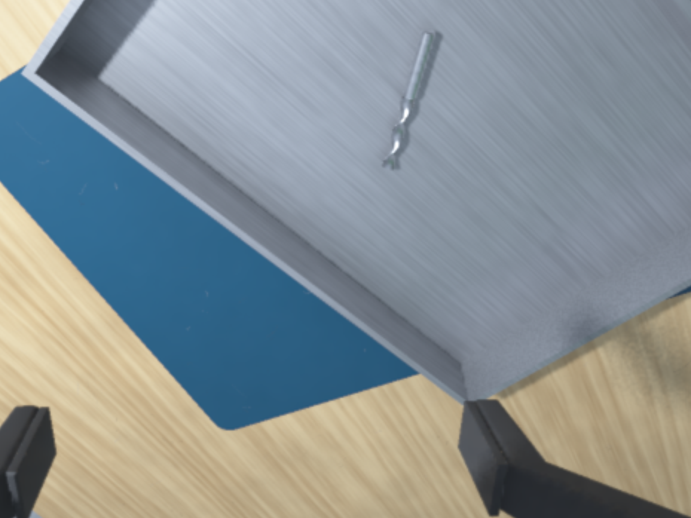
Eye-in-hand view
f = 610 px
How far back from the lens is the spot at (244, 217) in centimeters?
29.6
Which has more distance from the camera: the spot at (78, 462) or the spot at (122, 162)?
spot at (78, 462)
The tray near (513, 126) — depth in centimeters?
29.5
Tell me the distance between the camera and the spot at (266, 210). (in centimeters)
31.6
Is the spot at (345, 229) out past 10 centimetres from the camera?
Yep.
